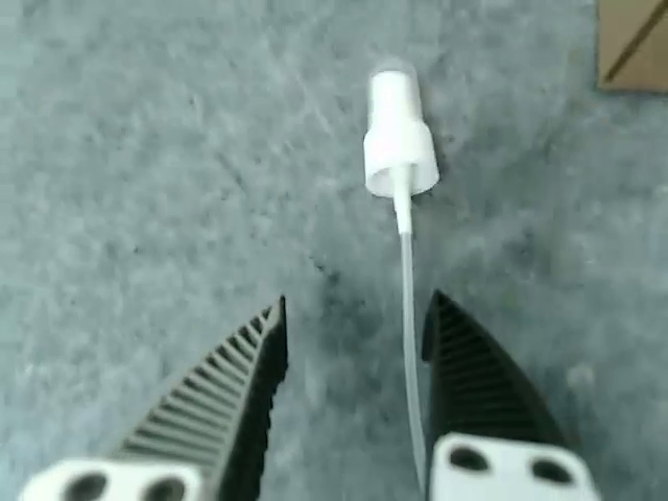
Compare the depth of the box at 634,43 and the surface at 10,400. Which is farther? the surface at 10,400
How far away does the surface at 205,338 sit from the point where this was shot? 0.155 m
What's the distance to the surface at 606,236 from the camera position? 0.146 m
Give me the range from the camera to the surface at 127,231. 0.167 m
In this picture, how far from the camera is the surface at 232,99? 0.172 m
